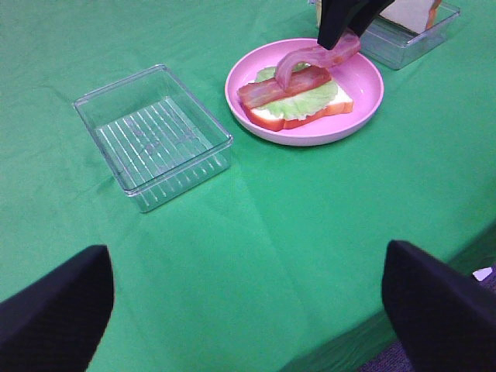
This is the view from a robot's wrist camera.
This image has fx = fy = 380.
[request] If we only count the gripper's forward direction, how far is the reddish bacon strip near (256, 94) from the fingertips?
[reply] Something like 41.2 centimetres.
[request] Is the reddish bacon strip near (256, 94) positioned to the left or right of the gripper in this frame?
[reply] Easy: right.
